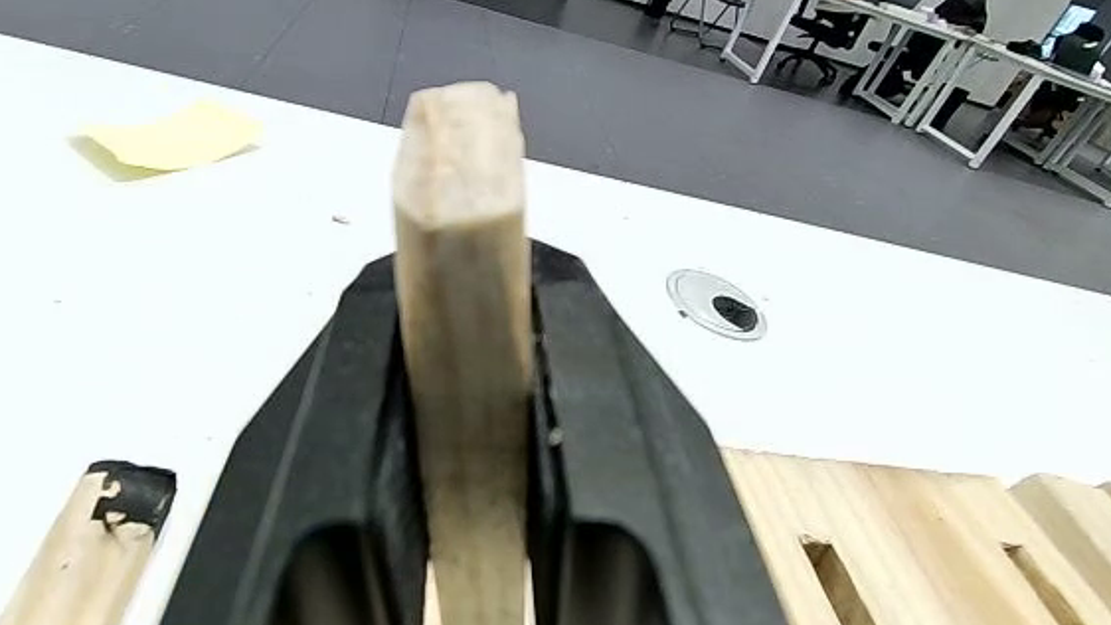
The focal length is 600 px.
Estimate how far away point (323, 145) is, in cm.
37.9
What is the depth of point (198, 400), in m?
0.213
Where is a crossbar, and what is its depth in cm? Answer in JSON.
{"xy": [465, 200], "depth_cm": 5.8}
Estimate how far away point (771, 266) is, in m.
0.413
